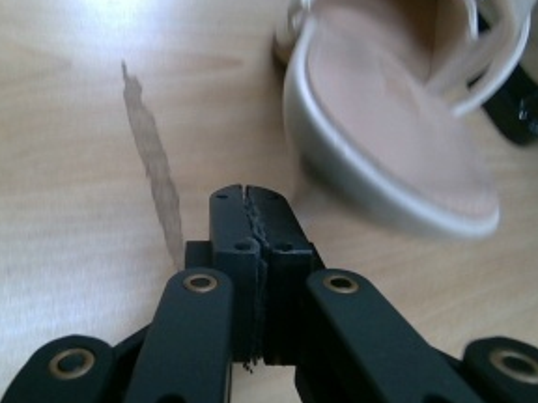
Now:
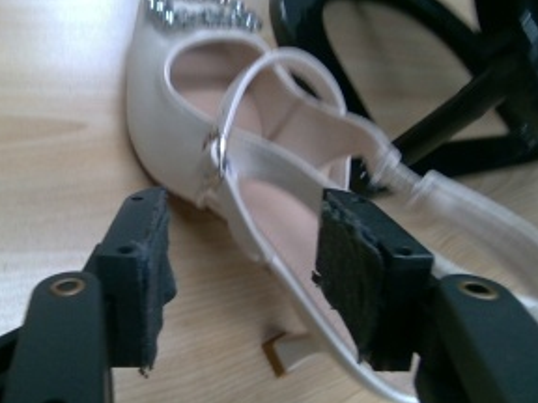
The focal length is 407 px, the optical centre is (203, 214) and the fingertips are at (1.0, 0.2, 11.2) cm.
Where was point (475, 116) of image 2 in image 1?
out of view
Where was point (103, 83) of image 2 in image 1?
[250, 18]
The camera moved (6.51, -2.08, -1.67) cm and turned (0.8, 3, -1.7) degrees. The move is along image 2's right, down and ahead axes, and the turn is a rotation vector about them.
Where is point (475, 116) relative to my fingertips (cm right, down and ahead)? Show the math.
In image 1: out of view, so can't triangulate
Depth by eye ≈ 18.9 cm
Right of the camera ≈ 12.8 cm
Down from the camera ≈ -4.6 cm
Offset = (right, down, depth) − fingertips = (12.8, -4.6, 18.9) − (1.0, 0.2, 11.2) = (11.8, -4.8, 7.7) cm
Is that point where the fingertips would close? no
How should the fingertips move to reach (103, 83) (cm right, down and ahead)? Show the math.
In image 1: (250, 18)
Lens distortion: small
Without the rotation = (250, 18) rotated by (-0.8, -3, 1.7) degrees = (234, 27)
Shift in x = 234 − 103 = 131 px
Pixels from centre = 234 − 203 = 31 px
Depth = (focal length × move right − pixels from centre × move ahead) ÷ shift = (407 × 6.51 − 31 × (-1.67)) ÷ 131 = (2649.57 − (-51.77)) ÷ 131 = 2701.34 ÷ 131 = 20.6 cm
Right of the camera = (x − centre x) × depth ÷ focal length = (103 − 203) × 20.6 ÷ 407 = -5.1 cm
Down from the camera = (y − centre y) × depth ÷ focal length = (83 − 214) × 20.6 ÷ 407 = -6.6 cm
Offset = (right, down, depth) − fingertips = (-5.1, -6.6, 20.6) − (1.0, 0.2, 11.2) = (-6.1, -6.8, 9.4) cm
Is that point where the fingertips would close? no
